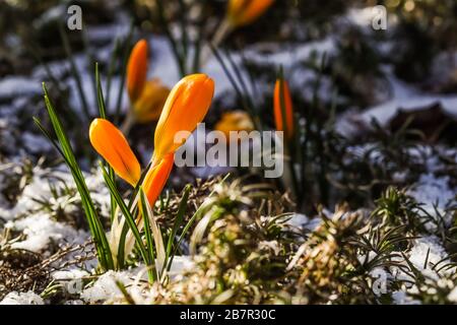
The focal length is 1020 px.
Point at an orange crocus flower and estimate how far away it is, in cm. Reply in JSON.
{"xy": [182, 113], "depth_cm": 36.4}
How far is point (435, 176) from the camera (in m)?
0.484
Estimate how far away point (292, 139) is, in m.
0.476
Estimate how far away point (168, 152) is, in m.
0.372
